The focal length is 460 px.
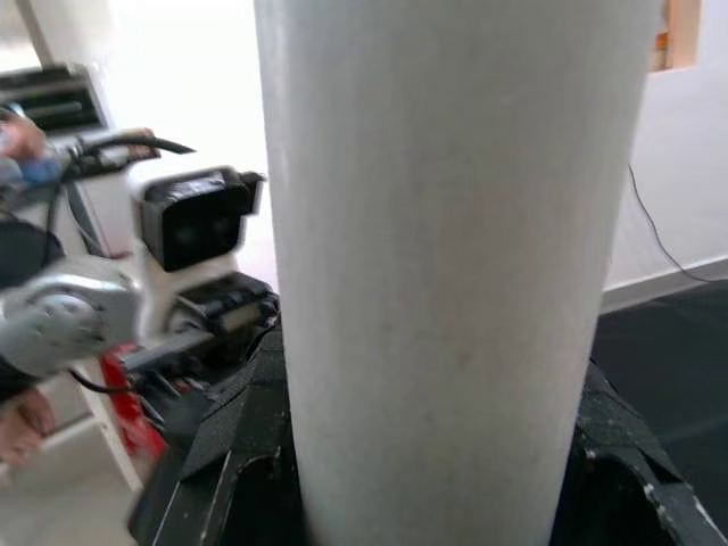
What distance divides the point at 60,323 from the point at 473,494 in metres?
0.273

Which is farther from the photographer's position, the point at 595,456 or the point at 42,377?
the point at 42,377

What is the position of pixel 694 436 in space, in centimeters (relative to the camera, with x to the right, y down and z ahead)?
(21.2, 10.9, 29.1)

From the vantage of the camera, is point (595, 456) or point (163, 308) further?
point (163, 308)

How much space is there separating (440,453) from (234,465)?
2.6 cm

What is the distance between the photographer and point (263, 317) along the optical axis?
213 mm

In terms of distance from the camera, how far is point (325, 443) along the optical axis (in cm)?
5.6

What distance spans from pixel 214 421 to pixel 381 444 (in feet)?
0.091

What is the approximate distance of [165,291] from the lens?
203mm

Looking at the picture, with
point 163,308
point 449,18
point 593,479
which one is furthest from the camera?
point 163,308

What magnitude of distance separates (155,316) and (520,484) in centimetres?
18.8

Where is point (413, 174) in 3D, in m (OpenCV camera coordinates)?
(0.005, -0.009, 0.047)

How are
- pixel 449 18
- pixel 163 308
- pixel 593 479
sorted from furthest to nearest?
pixel 163 308, pixel 593 479, pixel 449 18

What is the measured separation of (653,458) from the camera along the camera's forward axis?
6.1 cm

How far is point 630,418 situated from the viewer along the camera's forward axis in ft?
0.218

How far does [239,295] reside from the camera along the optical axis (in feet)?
0.693

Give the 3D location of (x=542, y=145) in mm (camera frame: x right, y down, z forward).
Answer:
(18, -12, 45)

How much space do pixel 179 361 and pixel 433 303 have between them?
0.566 ft

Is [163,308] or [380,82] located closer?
[380,82]

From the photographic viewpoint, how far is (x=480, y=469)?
0.054 metres

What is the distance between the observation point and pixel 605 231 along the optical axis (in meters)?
0.052

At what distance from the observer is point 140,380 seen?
19.0cm

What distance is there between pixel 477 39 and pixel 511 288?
0.025m
